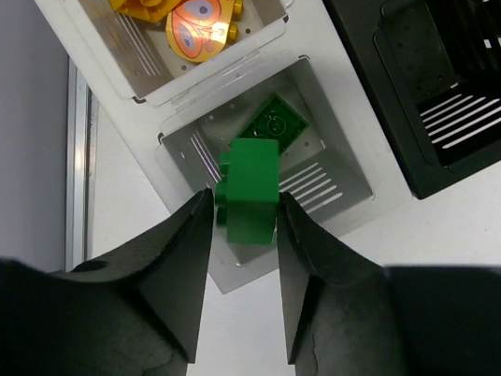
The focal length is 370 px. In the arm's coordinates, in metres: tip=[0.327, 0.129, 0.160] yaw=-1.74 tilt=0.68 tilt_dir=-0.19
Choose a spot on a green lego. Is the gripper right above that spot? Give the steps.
Green lego: pixel (246, 195)
Spot straight below the gripper: (244, 197)
Gap right in the picture ≈ 0.001 m
Gap up in the picture ≈ 0.005 m
Picture right, in the arm's axes = (cos(yaw), sin(yaw)) = (cos(-1.74), sin(-1.74)) = (-0.168, -0.986)
Picture up, in the arm's axes = (-sin(yaw), cos(yaw)) = (0.986, -0.168)
Move = gap right * picture right + gap up * picture up = 0.001 * (-0.168, -0.986) + 0.005 * (0.986, -0.168) = (0.005, -0.002) m
New position = tip + move = (0.327, 0.129) + (0.005, -0.002) = (0.332, 0.127) m
Distance to move = sqrt(0.005^2 + (-0.002)^2) = 0.005 m
Lined up (within 0.02 m)? 0.005 < 0.02, so yes
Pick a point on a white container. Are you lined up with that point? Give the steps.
White container: pixel (292, 55)
Spot straight below the gripper: (244, 197)
Gap right in the picture ≈ 0.021 m
Gap up in the picture ≈ 0.057 m
Picture right, in the arm's axes = (cos(yaw), sin(yaw)) = (cos(-1.74), sin(-1.74)) = (-0.168, -0.986)
Picture up, in the arm's axes = (-sin(yaw), cos(yaw)) = (0.986, -0.168)
Move = gap right * picture right + gap up * picture up = 0.021 * (-0.168, -0.986) + 0.057 * (0.986, -0.168) = (0.053, -0.030) m
New position = tip + move = (0.327, 0.129) + (0.053, -0.030) = (0.380, 0.099) m
Distance to move = sqrt(0.053^2 + (-0.030)^2) = 0.061 m
Lined up (within 0.02 m)? 0.061 >= 0.02, so no
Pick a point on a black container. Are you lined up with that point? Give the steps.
Black container: pixel (443, 11)
Spot straight below the gripper: (244, 197)
Gap right in the picture ≈ 0.128 m
Gap up in the picture ≈ 0.093 m
Picture right, in the arm's axes = (cos(yaw), sin(yaw)) = (cos(-1.74), sin(-1.74)) = (-0.168, -0.986)
Picture up, in the arm's axes = (-sin(yaw), cos(yaw)) = (0.986, -0.168)
Move = gap right * picture right + gap up * picture up = 0.128 * (-0.168, -0.986) + 0.093 * (0.986, -0.168) = (0.070, -0.142) m
New position = tip + move = (0.327, 0.129) + (0.070, -0.142) = (0.397, -0.013) m
Distance to move = sqrt(0.070^2 + (-0.142)^2) = 0.158 m
Lined up (within 0.02 m)? 0.158 >= 0.02, so no
